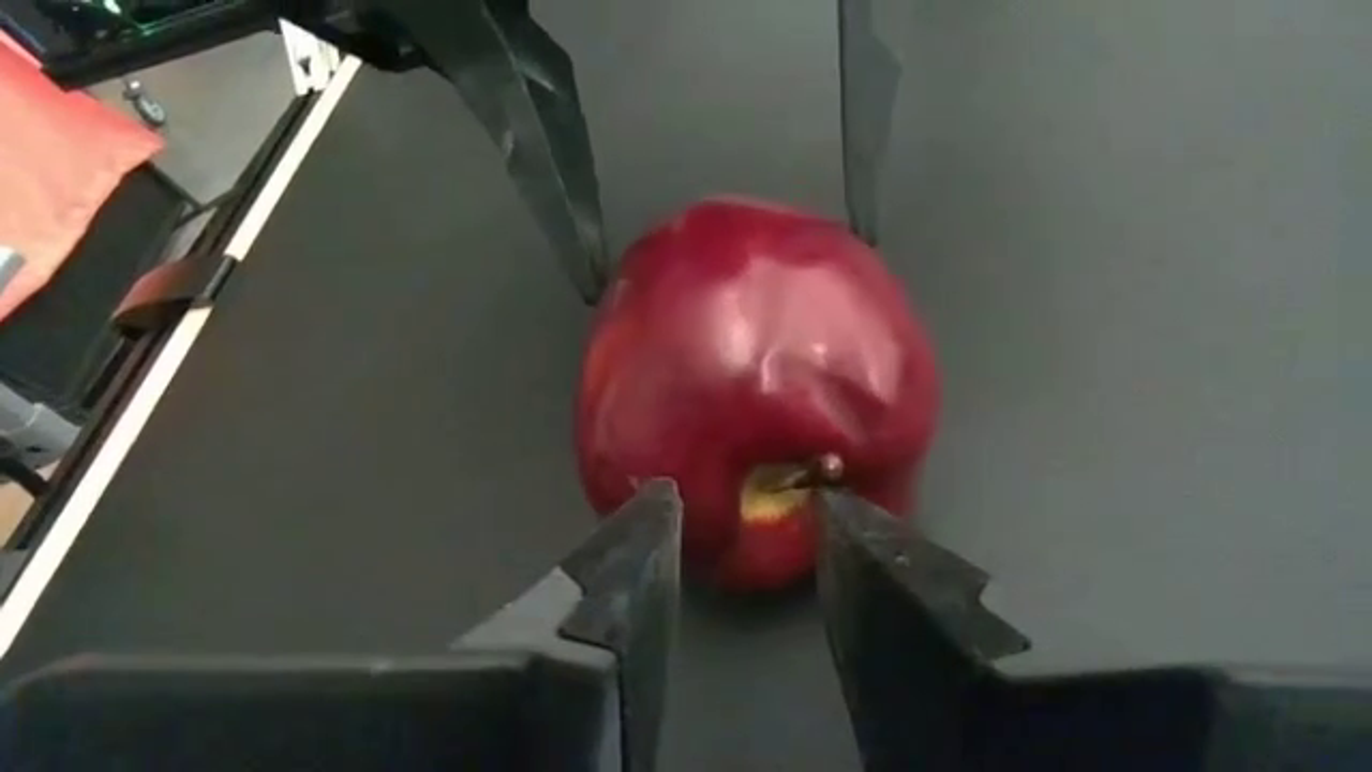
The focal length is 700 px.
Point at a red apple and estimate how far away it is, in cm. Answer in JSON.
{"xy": [759, 395], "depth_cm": 11.4}
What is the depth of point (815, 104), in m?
0.25
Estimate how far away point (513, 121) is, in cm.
15.3
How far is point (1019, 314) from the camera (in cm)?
17.6
